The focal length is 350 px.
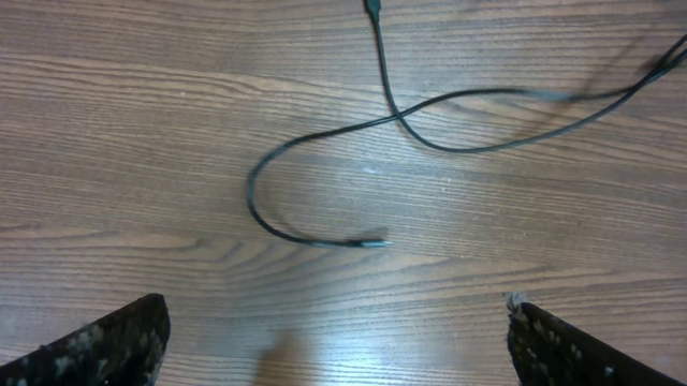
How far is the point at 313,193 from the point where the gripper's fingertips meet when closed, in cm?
25.5

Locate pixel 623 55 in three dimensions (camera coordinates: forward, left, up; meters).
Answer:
(0.349, -0.282, 0.140)

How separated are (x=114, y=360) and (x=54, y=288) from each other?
36.7 cm

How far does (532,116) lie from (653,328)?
10.53 inches

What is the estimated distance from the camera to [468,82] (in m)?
0.344

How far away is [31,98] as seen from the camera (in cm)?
32.8

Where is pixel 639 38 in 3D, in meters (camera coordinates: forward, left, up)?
(0.348, -0.297, 0.157)

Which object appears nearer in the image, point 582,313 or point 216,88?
point 216,88

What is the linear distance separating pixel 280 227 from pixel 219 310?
0.346 feet

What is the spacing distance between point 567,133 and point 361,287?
26.3 cm

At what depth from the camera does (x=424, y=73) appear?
342 millimetres

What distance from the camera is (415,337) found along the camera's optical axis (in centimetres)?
36.3

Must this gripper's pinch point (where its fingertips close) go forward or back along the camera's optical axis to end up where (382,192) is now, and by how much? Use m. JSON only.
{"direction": "forward", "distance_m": 0.254}

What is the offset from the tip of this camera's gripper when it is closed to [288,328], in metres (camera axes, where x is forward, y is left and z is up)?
(0.261, 0.057, -0.105)

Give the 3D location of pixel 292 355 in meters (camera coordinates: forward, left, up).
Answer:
(0.359, 0.054, -0.167)

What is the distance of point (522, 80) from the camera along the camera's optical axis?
34.7cm

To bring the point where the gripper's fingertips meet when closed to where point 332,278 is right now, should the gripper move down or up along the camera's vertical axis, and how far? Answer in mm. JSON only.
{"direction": "down", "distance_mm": 52}

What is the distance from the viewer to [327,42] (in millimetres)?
336

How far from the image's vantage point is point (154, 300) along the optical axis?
0.088 meters

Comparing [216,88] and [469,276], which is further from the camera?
[469,276]

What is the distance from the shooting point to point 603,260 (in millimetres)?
365

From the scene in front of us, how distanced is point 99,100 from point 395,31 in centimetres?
29.3

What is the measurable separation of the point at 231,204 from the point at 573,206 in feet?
1.148

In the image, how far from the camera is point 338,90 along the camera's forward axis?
340mm
